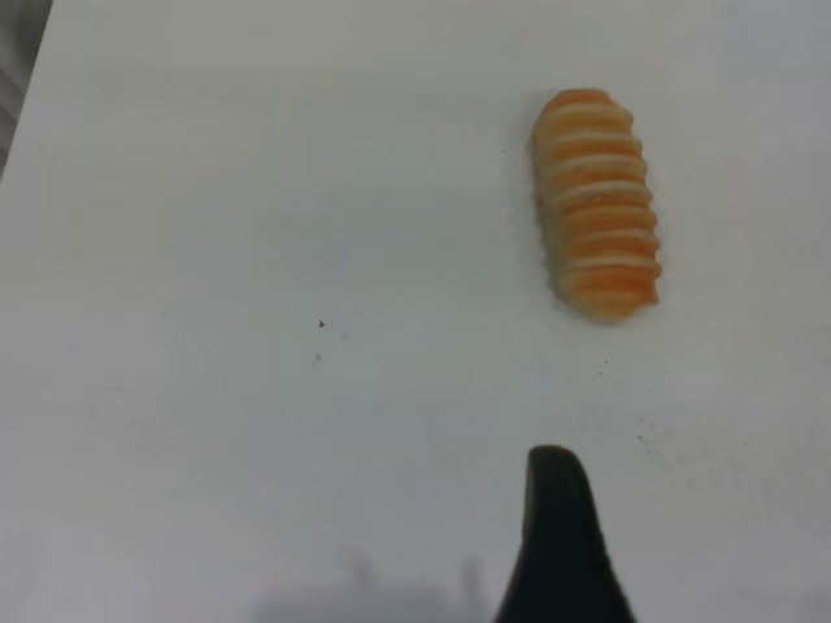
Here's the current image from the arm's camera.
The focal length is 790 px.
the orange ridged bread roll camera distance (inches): 18
